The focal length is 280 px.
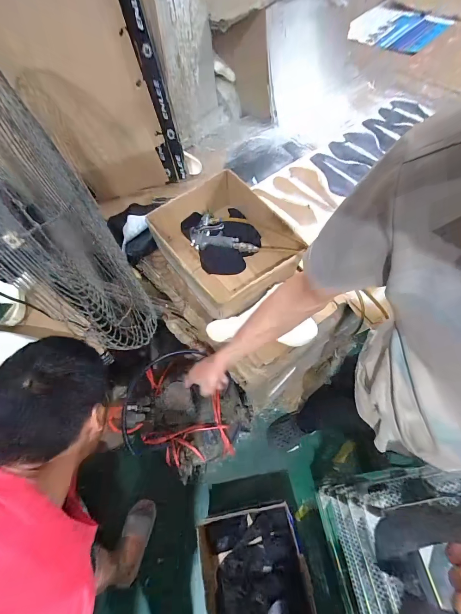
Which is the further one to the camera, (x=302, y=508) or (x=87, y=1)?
(x=302, y=508)

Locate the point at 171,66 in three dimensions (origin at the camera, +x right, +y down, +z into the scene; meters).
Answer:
(-0.175, -0.713, 0.831)

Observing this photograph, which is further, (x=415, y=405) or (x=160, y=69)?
(x=160, y=69)

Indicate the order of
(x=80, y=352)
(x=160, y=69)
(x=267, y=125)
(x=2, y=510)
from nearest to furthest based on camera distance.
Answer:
(x=2, y=510), (x=80, y=352), (x=160, y=69), (x=267, y=125)

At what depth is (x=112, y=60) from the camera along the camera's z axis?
0.71m

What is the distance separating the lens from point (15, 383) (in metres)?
0.47

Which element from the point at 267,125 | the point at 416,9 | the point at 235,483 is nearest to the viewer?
the point at 267,125

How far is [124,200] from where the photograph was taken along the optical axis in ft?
3.17

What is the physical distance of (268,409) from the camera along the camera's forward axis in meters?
1.34

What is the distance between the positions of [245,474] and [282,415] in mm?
306

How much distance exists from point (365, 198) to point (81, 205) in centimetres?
82.3

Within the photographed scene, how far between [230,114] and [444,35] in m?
1.49

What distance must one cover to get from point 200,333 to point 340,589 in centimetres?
109.2

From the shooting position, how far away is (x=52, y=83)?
685 millimetres

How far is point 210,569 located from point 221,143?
5.228ft

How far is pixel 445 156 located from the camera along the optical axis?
19.0cm

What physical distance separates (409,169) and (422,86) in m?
1.60

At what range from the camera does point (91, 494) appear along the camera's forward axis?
117.3 cm

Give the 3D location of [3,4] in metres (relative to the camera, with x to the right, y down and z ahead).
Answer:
(-0.527, -0.704, 0.653)

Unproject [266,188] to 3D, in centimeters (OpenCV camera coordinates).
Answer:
(12.4, -40.5, 95.8)

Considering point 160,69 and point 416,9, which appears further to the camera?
point 416,9

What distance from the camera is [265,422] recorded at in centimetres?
132.9

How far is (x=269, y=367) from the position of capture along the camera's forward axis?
69.5 cm
